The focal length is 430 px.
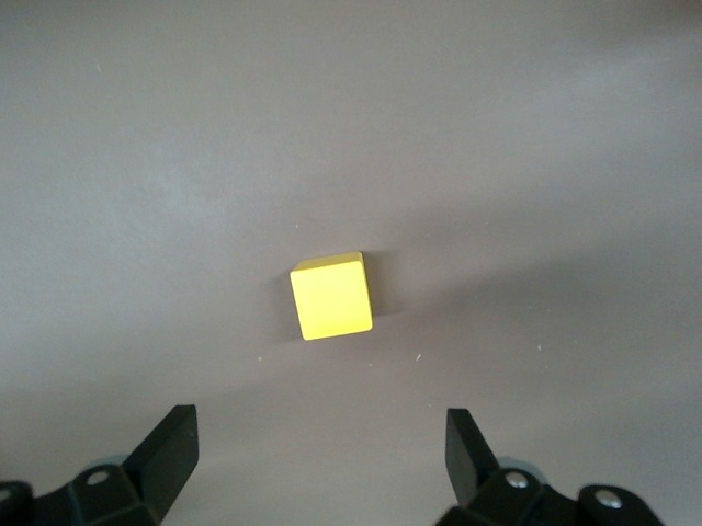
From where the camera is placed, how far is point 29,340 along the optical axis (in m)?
0.351

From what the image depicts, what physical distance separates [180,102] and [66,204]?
4.83 inches

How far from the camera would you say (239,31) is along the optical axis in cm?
30.9

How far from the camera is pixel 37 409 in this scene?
362mm

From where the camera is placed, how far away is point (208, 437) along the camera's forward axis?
363 mm

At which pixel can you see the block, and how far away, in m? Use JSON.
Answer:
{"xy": [331, 296], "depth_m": 0.290}

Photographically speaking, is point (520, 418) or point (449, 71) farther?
point (520, 418)

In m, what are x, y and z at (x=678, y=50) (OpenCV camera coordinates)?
(0.235, -0.155, 0.305)

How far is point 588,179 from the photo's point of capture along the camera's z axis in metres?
0.321

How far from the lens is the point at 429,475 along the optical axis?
36.5 cm

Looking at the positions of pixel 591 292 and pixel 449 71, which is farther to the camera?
pixel 591 292

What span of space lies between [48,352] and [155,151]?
19.3cm

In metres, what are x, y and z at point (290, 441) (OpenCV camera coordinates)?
(-0.054, 0.151, 0.362)

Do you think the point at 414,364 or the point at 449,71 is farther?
the point at 414,364

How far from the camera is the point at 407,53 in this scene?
309mm

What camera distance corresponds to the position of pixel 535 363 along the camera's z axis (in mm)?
346

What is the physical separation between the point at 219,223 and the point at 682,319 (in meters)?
0.377

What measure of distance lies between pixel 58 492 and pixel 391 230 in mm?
261
